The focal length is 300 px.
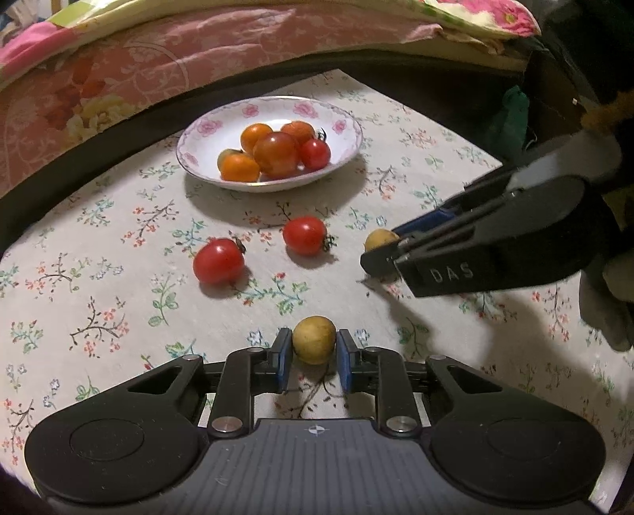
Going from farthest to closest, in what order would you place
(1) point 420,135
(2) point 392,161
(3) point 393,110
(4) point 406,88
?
(4) point 406,88, (3) point 393,110, (1) point 420,135, (2) point 392,161

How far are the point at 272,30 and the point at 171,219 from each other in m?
0.281

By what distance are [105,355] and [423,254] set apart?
0.651 ft

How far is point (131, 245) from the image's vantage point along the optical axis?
0.213m

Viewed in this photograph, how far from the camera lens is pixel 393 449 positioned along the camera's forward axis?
53 millimetres

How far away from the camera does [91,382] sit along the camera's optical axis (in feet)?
0.464

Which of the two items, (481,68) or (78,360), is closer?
(78,360)

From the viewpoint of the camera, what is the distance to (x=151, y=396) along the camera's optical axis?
0.064 metres

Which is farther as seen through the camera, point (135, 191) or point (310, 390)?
point (135, 191)

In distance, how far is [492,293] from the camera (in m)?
0.199

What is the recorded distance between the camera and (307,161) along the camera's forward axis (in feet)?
0.826

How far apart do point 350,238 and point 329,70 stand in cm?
32.6

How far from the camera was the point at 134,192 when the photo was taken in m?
0.254

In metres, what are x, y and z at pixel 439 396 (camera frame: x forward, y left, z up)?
(0.075, -0.035, -0.037)

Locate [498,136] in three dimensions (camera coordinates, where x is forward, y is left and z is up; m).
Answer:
(0.888, -0.689, 0.503)

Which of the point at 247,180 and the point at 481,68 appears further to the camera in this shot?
the point at 481,68

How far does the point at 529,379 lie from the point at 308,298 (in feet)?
0.550

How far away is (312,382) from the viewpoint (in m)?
0.159

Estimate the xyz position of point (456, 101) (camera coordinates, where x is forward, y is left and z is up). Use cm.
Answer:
(65.8, -38.6, 46.2)

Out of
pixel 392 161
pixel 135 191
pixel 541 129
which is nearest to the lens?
pixel 135 191

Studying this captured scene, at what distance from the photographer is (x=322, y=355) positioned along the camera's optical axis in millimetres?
143

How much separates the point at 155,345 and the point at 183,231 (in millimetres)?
99

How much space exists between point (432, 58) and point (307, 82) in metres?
0.354
